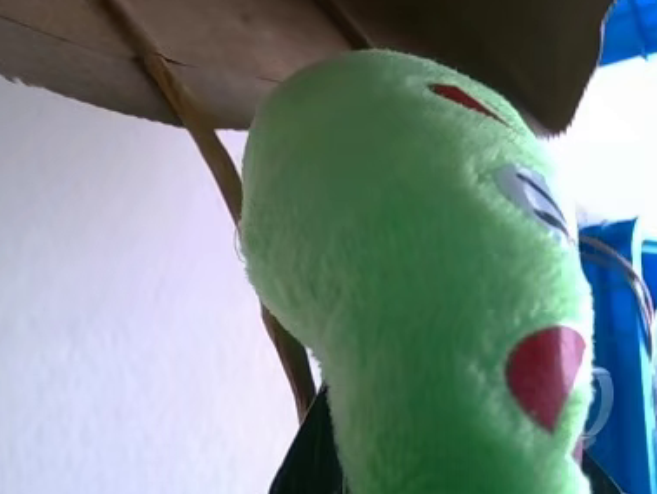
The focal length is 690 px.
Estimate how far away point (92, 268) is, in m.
0.193
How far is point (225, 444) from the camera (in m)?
0.223
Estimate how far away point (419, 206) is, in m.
0.062
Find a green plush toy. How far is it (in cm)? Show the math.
Pixel: (407, 228)
Edges: (331, 410), (592, 319)
Size in pixels = sqrt((592 - 331)**2 + (410 - 319)**2) = 276 px
Real size ~ 2.5 cm
Distance from the camera = focal length * real size / size in pixels = 690 * 2.5 / 276 = 6.2 cm
